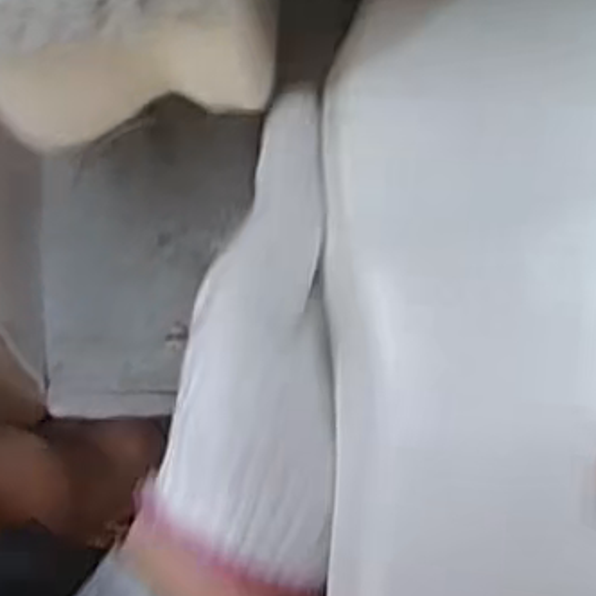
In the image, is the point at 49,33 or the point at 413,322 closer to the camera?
the point at 49,33

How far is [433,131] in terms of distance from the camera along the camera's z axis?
12.00 inches

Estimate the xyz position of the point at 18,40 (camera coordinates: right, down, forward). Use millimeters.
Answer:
(-55, -51, 217)

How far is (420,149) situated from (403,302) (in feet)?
0.139

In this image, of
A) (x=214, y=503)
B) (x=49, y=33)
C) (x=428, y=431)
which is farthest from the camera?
(x=214, y=503)

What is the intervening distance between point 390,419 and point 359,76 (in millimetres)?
97

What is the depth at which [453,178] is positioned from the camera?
0.994ft

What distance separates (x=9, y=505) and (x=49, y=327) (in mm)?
168

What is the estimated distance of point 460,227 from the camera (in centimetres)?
30.3

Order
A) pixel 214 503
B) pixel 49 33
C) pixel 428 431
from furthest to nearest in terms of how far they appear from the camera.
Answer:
pixel 214 503 → pixel 428 431 → pixel 49 33

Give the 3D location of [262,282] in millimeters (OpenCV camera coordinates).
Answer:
(-11, -5, 337)

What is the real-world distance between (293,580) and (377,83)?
0.155 metres

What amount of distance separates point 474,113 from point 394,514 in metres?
0.112

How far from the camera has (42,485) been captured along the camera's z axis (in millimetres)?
558

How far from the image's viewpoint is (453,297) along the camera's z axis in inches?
11.94

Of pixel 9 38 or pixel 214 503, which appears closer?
pixel 9 38

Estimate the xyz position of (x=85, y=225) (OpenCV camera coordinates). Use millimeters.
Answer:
(-129, -44, 657)

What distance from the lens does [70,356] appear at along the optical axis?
25.57 inches

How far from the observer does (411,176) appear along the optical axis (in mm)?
307

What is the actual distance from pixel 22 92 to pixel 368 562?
15.5cm

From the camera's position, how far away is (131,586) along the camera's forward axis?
342 millimetres

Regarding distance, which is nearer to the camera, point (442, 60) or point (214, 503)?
point (442, 60)

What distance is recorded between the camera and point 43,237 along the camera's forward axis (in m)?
0.647
